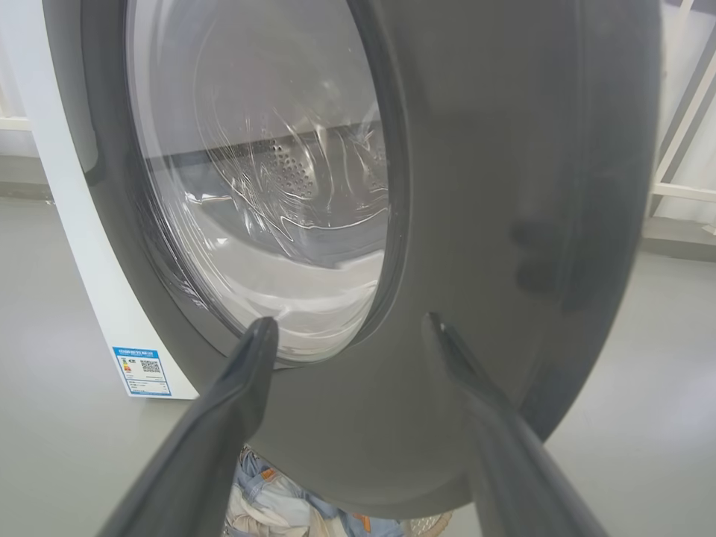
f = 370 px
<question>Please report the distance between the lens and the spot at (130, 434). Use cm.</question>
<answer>Approximately 55.1 cm</answer>
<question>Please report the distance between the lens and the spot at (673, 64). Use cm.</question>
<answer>Approximately 108.1 cm</answer>
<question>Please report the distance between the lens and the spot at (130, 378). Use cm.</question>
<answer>Approximately 56.0 cm</answer>
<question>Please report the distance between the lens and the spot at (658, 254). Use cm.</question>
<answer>Approximately 128.4 cm</answer>
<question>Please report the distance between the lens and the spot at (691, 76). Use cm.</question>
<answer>Approximately 110.6 cm</answer>
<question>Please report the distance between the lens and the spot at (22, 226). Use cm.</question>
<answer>Approximately 101.8 cm</answer>
